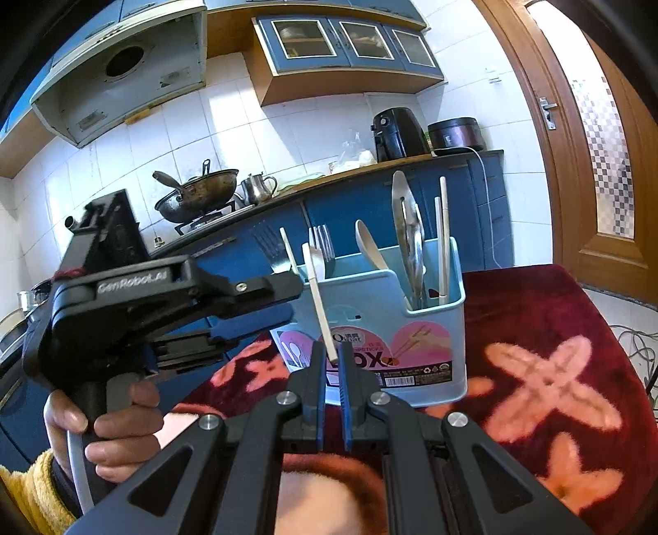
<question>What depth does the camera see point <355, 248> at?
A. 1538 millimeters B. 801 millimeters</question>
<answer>B</answer>
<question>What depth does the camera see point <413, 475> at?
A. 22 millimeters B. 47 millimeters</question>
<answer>B</answer>
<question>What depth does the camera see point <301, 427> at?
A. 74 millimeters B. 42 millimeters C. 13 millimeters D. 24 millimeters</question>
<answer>A</answer>
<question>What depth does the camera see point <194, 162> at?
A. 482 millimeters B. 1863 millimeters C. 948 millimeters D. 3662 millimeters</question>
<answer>C</answer>
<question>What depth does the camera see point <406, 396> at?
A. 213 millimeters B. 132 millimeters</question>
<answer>A</answer>
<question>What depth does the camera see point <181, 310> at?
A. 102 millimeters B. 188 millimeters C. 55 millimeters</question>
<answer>A</answer>
